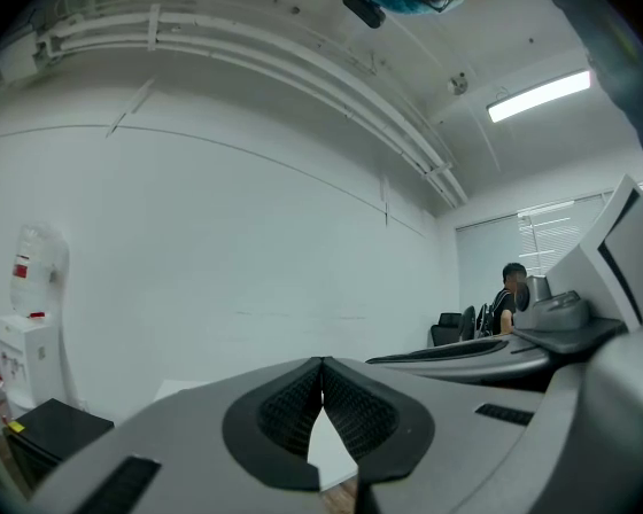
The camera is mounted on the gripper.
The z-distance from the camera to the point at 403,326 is 5.3 feet.
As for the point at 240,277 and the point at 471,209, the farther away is the point at 471,209.
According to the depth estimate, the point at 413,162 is 5.5 feet from the camera.
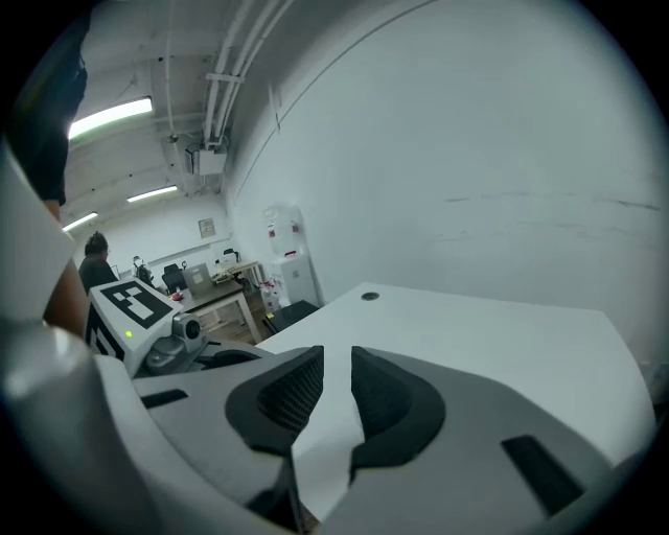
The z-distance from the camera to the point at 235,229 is 11.7 feet.
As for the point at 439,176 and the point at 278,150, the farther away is the point at 278,150.
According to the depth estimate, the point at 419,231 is 2.2 feet from the camera.
